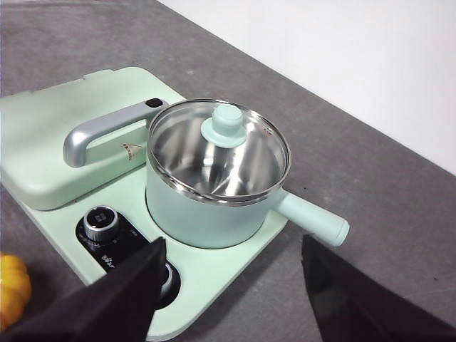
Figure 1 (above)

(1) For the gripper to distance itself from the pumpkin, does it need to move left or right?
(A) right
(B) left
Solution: (A)
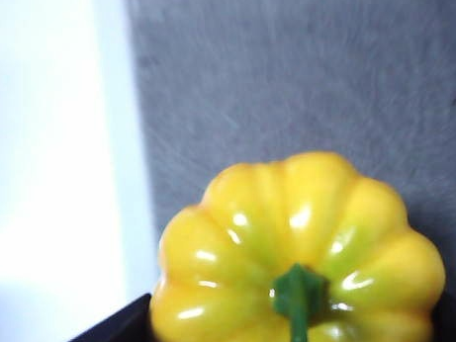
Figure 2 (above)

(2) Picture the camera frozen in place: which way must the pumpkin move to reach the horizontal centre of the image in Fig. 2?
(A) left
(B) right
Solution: (A)
